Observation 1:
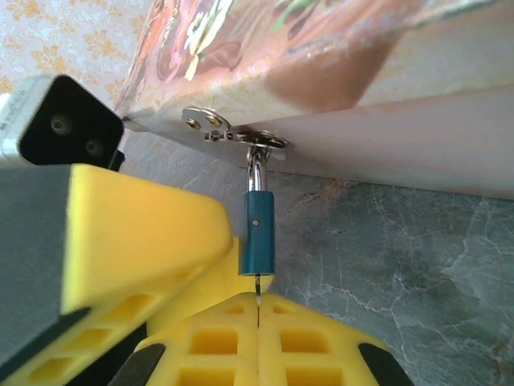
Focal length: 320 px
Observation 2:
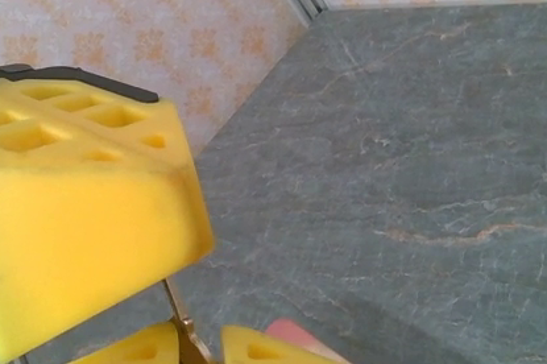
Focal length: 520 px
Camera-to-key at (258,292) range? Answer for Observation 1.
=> 9.5cm
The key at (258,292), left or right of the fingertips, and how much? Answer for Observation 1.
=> 0.1cm left
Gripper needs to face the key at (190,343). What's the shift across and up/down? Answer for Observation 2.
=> 0.3cm left, 0.6cm up
